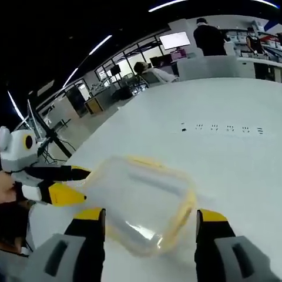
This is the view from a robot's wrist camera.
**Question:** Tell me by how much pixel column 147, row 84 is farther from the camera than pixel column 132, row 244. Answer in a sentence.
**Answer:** The difference in camera distance, pixel column 147, row 84 minus pixel column 132, row 244, is 190.2 centimetres.

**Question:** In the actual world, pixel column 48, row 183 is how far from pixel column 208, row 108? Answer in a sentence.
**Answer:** The real-world distance between pixel column 48, row 183 and pixel column 208, row 108 is approximately 46.3 centimetres.

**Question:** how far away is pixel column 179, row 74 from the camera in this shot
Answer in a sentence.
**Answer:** The depth of pixel column 179, row 74 is 78.5 centimetres.

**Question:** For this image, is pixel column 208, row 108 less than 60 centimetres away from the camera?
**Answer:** Yes.

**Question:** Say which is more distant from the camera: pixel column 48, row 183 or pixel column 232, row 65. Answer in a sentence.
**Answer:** As for pixel column 48, row 183 and pixel column 232, row 65, the farther away is pixel column 232, row 65.

